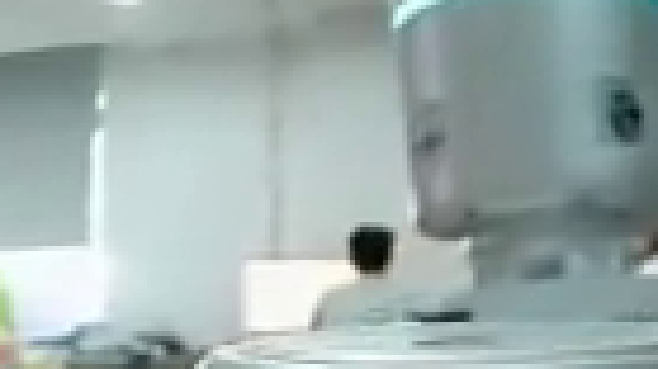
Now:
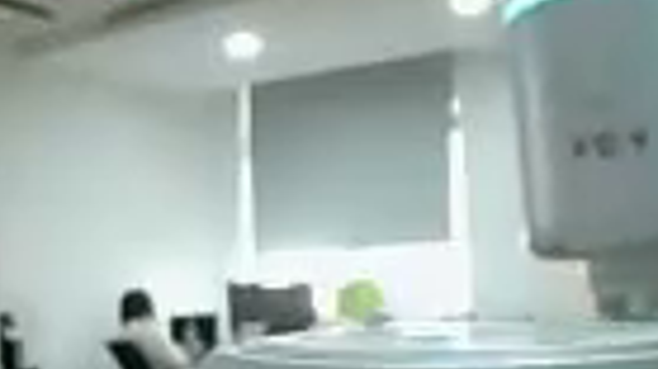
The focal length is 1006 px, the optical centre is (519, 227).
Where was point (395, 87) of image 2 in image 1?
[41, 78]
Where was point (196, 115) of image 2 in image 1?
out of view
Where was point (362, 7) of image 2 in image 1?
out of view
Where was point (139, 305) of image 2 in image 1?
out of view
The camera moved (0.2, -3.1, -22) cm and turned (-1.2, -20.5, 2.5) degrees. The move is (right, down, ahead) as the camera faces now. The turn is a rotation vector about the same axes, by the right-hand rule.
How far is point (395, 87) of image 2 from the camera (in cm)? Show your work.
Match in image 1: (41, 78)
Lens distortion: too large to triangulate
Depth by eye ≈ 550.1 cm
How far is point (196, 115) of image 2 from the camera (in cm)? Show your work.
Match in image 1: out of view, so can't triangulate
Depth by eye ≈ 610.9 cm
